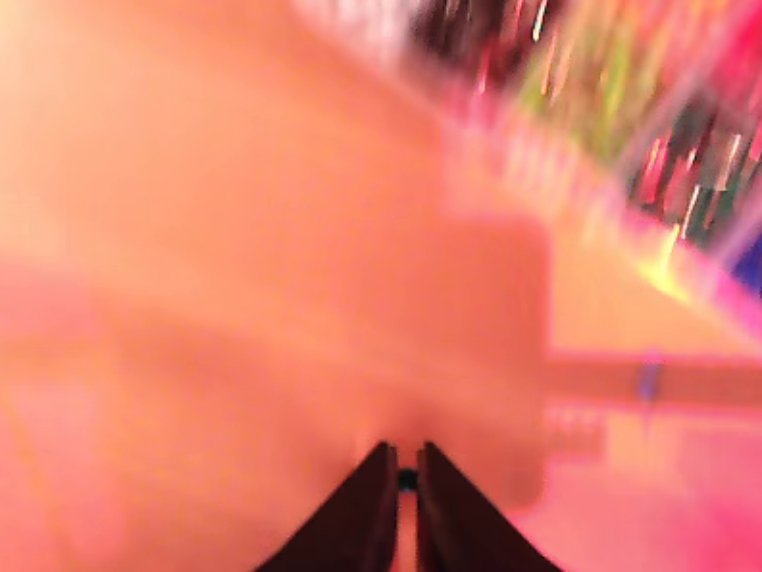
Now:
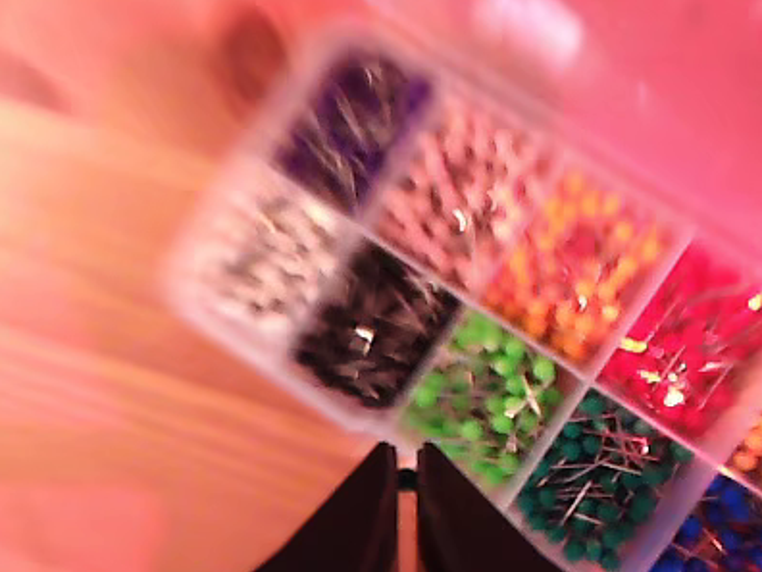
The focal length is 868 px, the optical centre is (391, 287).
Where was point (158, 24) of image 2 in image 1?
out of view
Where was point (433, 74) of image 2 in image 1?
out of view
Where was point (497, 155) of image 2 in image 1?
out of view
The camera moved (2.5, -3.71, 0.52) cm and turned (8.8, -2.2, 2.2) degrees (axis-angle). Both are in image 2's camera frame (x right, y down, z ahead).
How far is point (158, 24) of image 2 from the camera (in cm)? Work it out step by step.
Same point in image 1: out of view, so can't triangulate
Estimated depth ≈ 18.2 cm
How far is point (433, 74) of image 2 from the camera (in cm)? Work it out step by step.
Same point in image 1: out of view, so can't triangulate
Estimated depth ≈ 16.5 cm
